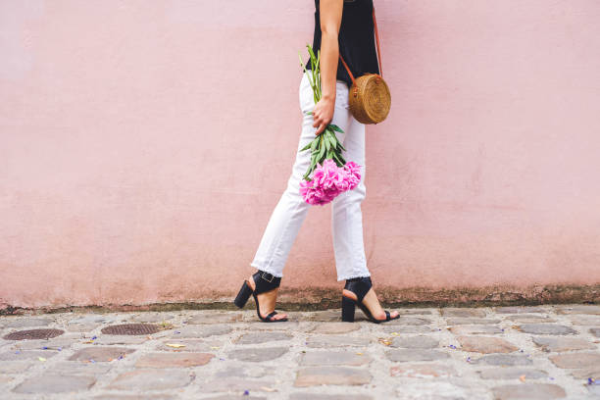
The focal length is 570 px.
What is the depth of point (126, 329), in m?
2.765
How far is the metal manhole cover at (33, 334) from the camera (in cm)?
270.2
